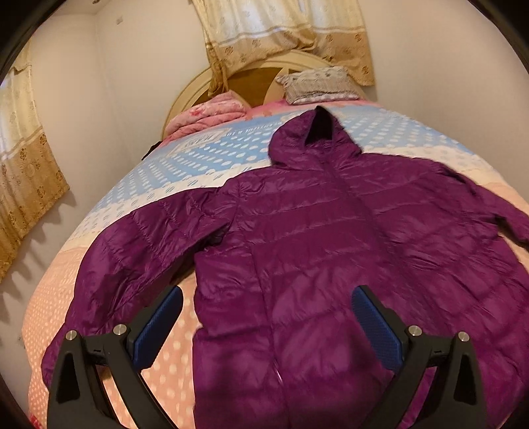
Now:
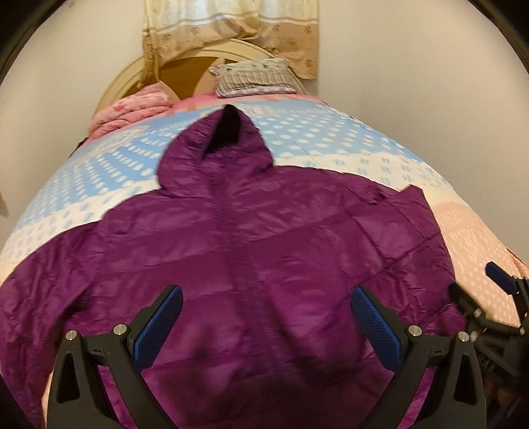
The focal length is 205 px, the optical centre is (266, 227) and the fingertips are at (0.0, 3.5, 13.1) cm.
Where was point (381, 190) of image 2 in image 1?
[443, 166]
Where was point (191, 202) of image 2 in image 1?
[308, 173]
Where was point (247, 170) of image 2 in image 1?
[346, 154]
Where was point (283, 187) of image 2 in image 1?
[374, 165]
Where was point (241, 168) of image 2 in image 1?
[341, 153]
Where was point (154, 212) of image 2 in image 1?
[279, 178]
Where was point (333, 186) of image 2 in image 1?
[410, 164]
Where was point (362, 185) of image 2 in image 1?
[430, 164]
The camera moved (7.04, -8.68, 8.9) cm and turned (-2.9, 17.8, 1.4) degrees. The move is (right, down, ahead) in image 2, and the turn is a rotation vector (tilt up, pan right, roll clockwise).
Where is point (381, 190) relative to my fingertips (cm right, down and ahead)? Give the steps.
In image 1: (443, 166)
Lens distortion: too large to triangulate
Depth by eye: about 26.7 cm
Right of the camera: about 17.2 cm
Down from the camera: about -5.5 cm
From the fingertips = (right, down, depth) - fingertips = (17.2, -5.5, 26.7) - (0.0, 3.5, 13.1) = (17.2, -9.0, 13.6) cm
Between the fingers? no
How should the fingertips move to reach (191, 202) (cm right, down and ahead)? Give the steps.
In image 1: (308, 173)
Lens distortion: too large to triangulate
Depth by eye: about 28.2 cm
Right of the camera: about -10.9 cm
Down from the camera: about -3.6 cm
From the fingertips = (right, down, depth) - fingertips = (-10.9, -3.6, 28.2) - (0.0, 3.5, 13.1) = (-10.9, -7.1, 15.1) cm
Between the fingers? no
